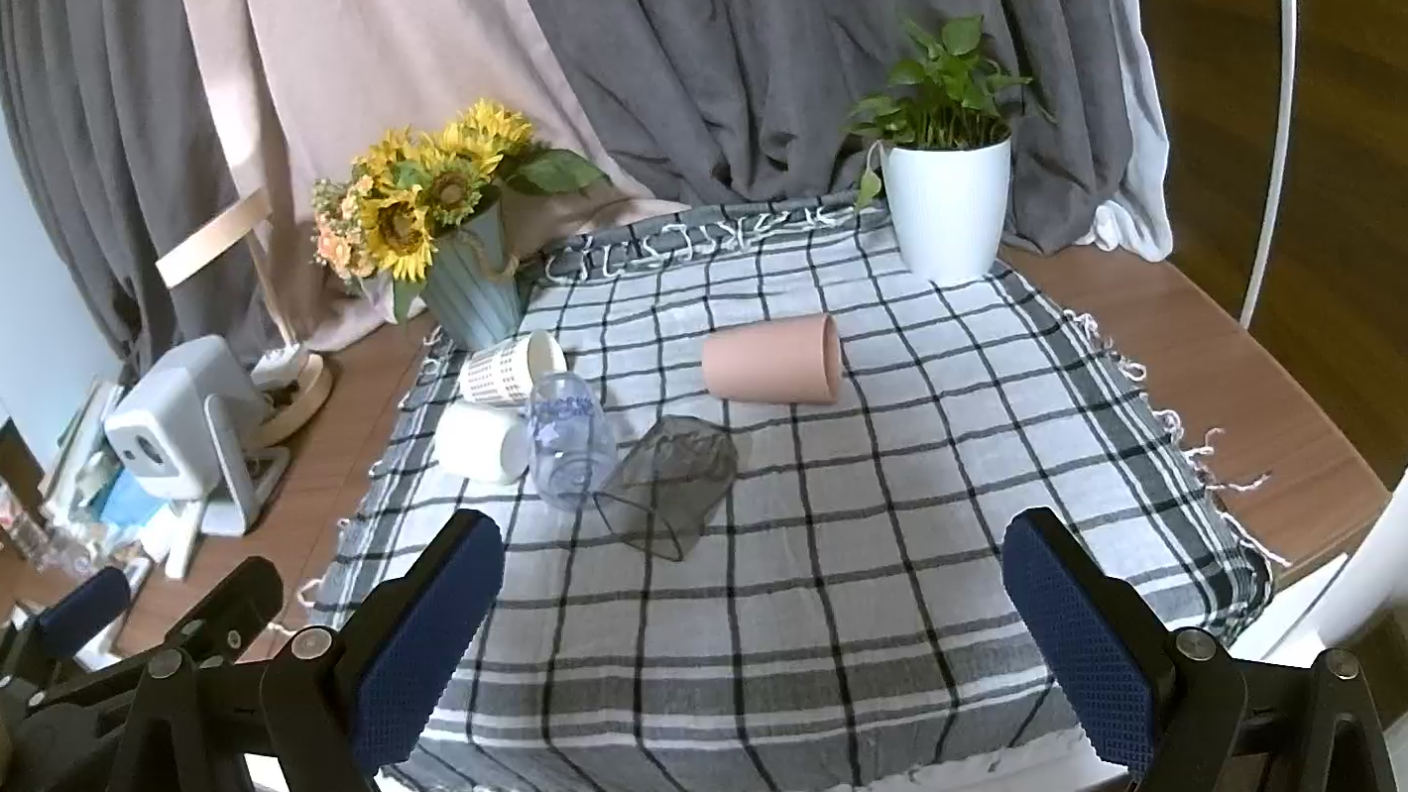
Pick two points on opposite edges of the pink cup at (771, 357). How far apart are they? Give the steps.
True size: about 6.8 cm
Edge pixels: (771, 320), (771, 402)
Size in pixels = 402 - 320 = 82 px
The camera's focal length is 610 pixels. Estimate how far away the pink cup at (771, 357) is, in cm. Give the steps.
Distance from the camera = focal length * true size / size in pixels = 610 * 6.8 / 82 = 50.6 cm
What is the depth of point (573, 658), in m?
0.349
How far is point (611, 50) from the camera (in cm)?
64.1
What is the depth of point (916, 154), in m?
0.552
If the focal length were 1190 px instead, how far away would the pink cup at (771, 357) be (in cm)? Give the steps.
Distance from the camera = focal length * true size / size in pixels = 1190 * 6.8 / 82 = 98.7 cm
